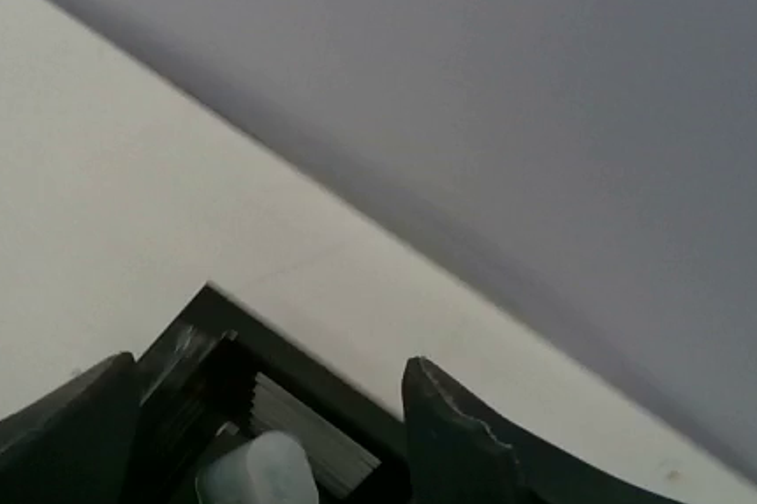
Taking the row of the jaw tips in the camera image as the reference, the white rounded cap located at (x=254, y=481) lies below it.
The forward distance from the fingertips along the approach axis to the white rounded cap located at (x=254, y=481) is 1.0cm.
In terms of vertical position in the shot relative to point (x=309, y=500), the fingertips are further up.
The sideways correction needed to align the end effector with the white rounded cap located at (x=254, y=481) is 0.7cm to the left.
